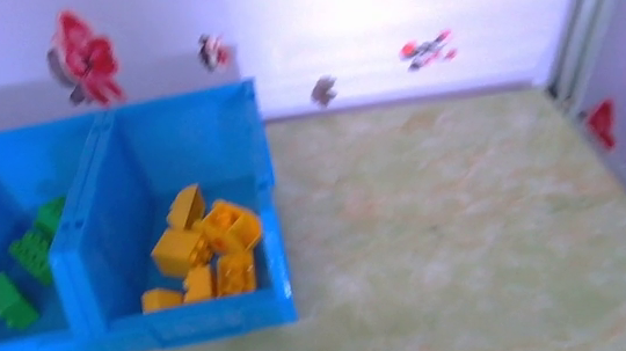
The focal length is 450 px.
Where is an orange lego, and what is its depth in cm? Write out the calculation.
Pixel: (180, 250)
Opposite edges: (156, 265), (202, 236)
Span in pixels = √((202 − 156)² + (265 − 236)²) = 54 px
Real span ≈ 5.1 cm
Depth = focal length × real span / span in pixels = 450 × 5.1 / 54 = 42.5 cm
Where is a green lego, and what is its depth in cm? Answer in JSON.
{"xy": [11, 306], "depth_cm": 39.7}
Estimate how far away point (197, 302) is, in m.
0.341
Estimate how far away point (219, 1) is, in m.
0.509
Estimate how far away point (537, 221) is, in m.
0.422
